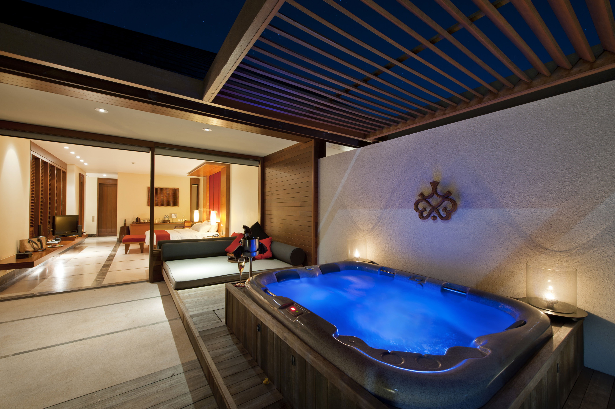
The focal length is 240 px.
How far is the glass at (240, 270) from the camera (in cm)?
220.8
